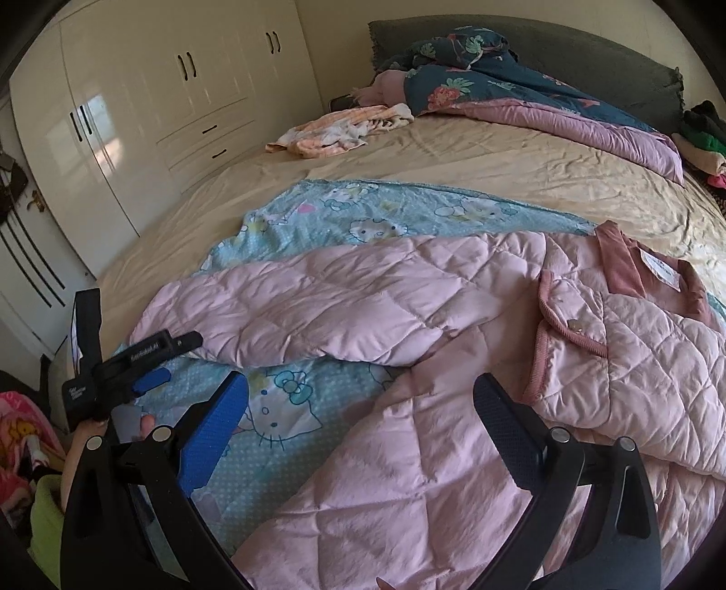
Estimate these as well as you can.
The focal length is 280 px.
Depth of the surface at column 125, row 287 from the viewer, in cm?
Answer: ~47.2 centimetres.
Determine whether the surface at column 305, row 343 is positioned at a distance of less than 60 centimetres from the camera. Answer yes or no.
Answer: Yes.
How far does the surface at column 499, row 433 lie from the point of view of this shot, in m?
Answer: ~0.082 metres.
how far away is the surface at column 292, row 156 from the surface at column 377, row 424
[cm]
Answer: ~84.1 centimetres.
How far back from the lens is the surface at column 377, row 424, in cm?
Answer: ~18.6 centimetres.
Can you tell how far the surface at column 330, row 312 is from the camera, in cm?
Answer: ~23.9 centimetres.
